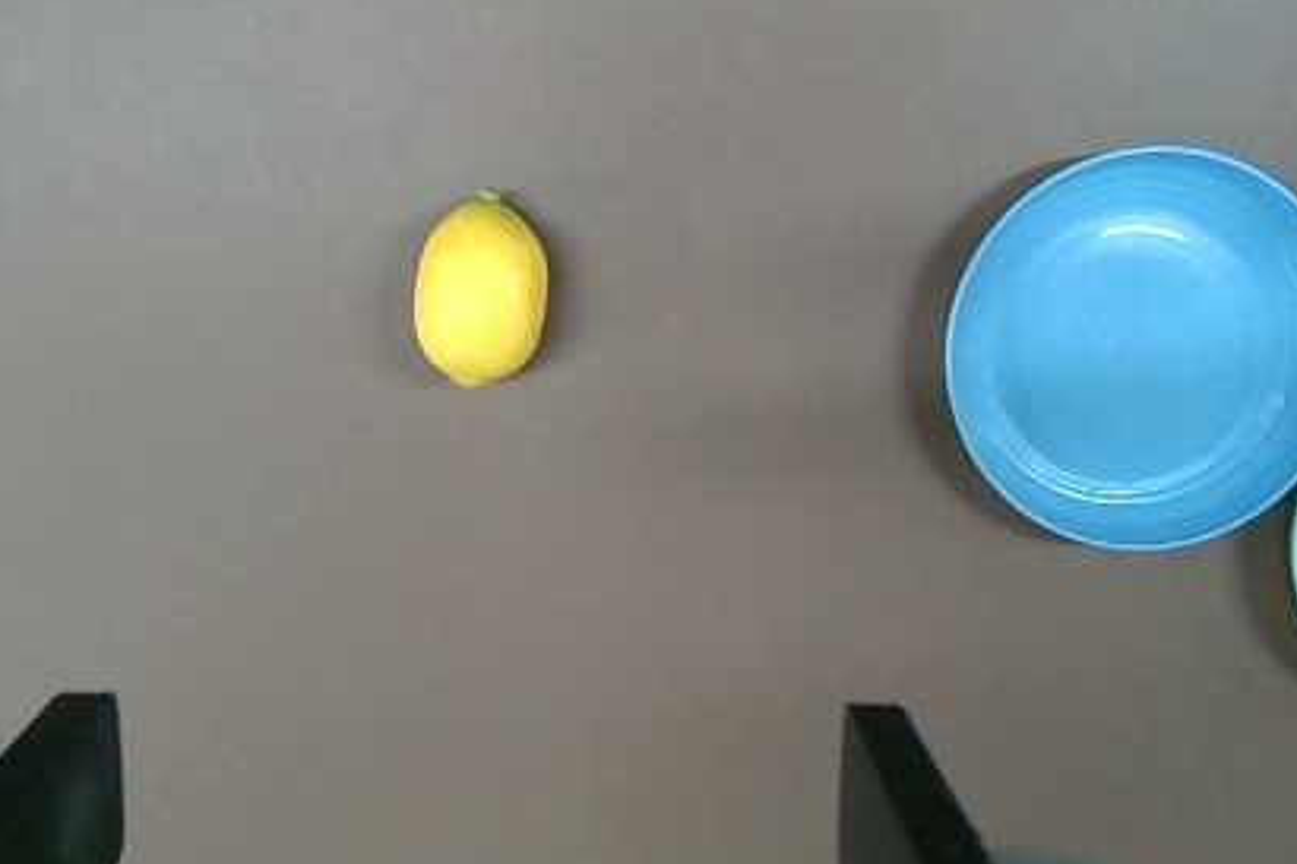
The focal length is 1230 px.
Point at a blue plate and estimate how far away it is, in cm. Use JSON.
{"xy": [1153, 349], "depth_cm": 60.6}
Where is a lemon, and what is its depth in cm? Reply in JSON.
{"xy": [482, 273], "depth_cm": 55.8}
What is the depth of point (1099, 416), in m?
0.611
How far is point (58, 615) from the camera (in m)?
0.651
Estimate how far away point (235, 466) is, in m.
0.638
